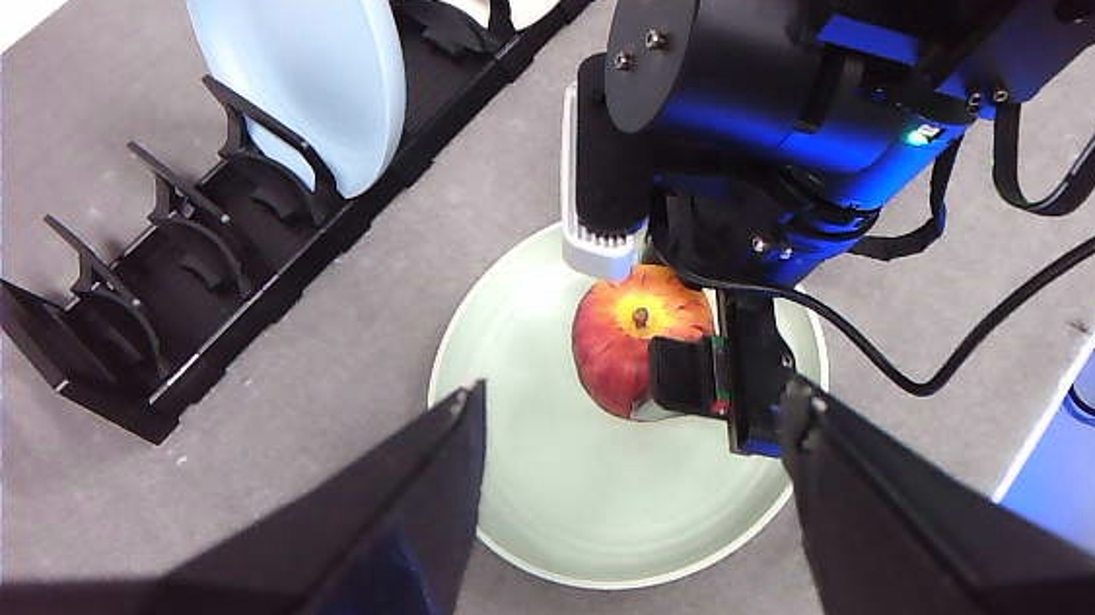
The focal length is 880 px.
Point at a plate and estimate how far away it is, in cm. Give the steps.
Pixel: (598, 499)
Endpoints: (456, 314), (695, 570)
Size in the image = √((695 - 456)² + (570 - 314)²) = 350 px
Real size ≈ 18.0 cm
Distance = focal length × real size / size in the image = 880 × 18.0 / 350 = 45.3 cm
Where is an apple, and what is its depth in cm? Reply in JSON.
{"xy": [646, 306], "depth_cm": 35.2}
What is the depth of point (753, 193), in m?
0.263
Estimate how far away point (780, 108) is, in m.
0.227
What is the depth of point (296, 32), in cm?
52.9
